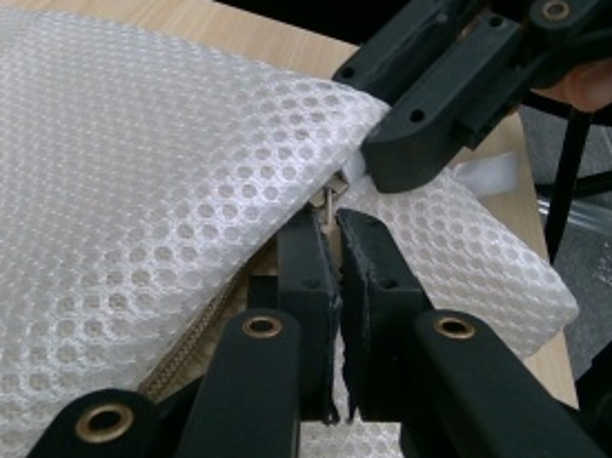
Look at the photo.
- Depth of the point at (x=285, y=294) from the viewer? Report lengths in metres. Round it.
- I'd say 0.08 metres.
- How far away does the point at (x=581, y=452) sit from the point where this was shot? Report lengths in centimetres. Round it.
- The point at (x=581, y=452) sits about 5 centimetres away.
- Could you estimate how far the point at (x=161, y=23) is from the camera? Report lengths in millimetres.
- The camera is 257 millimetres from the point at (x=161, y=23).
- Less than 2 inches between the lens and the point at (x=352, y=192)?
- No
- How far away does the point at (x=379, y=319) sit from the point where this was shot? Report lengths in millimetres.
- 74 millimetres.
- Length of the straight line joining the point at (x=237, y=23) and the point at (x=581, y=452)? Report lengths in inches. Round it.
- ~11 inches
